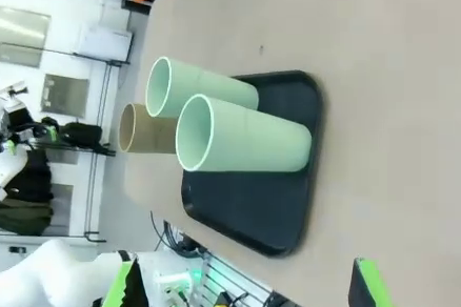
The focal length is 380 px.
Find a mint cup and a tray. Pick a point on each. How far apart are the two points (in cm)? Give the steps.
Mint cup: at (242, 140), depth ≈ 41.2 cm
Tray: at (261, 205), depth ≈ 56.4 cm
Difference in the image plane ≈ 9.2 cm
Depth difference = 56.4 - 41.2 = 15.2 cm
Total distance = √(difference in the image plane² + depth difference²) = √(9.2² + 15.2²) = 17.8 cm
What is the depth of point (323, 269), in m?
0.456
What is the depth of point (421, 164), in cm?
36.3
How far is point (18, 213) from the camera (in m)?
3.470
